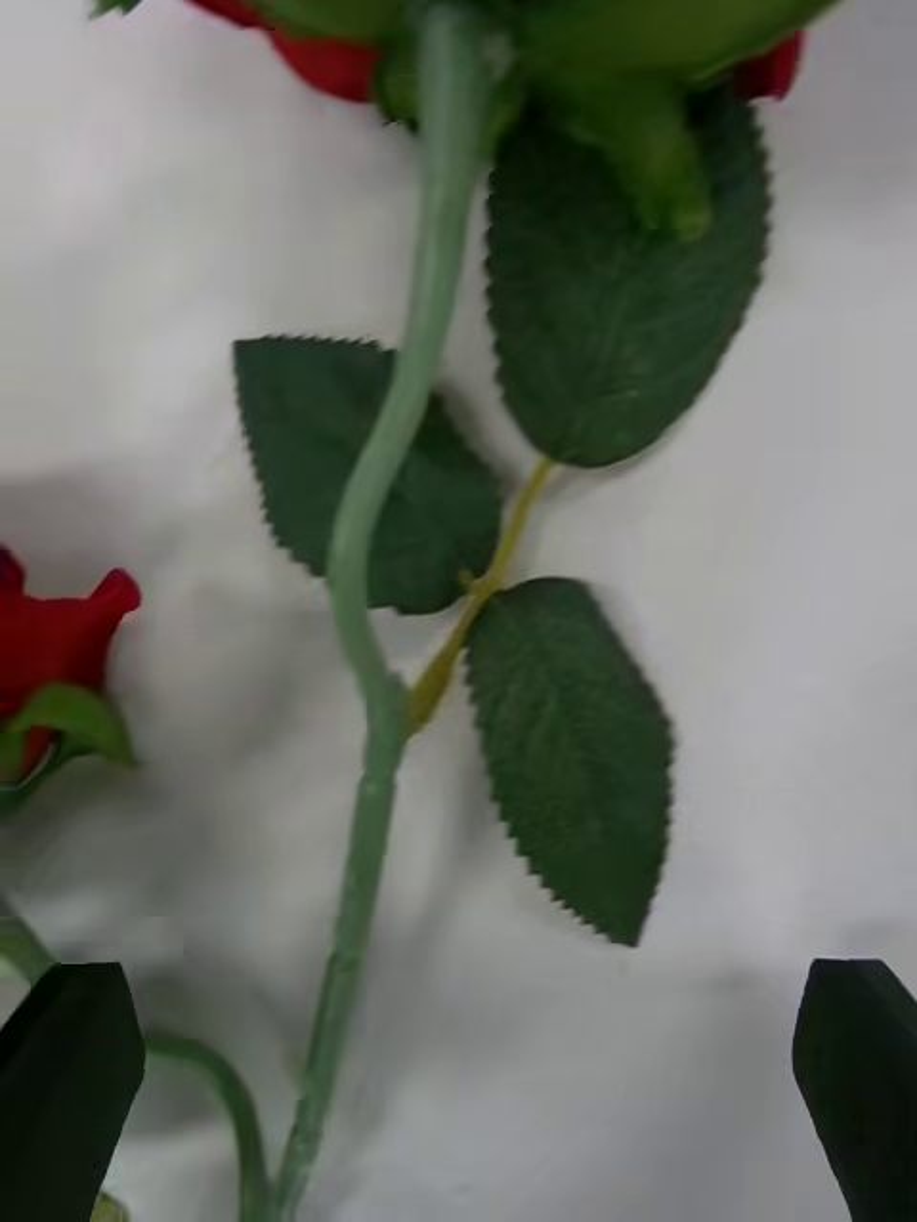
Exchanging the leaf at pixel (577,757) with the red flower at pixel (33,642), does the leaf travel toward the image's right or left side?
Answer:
left
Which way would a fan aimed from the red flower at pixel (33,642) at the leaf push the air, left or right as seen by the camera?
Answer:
right
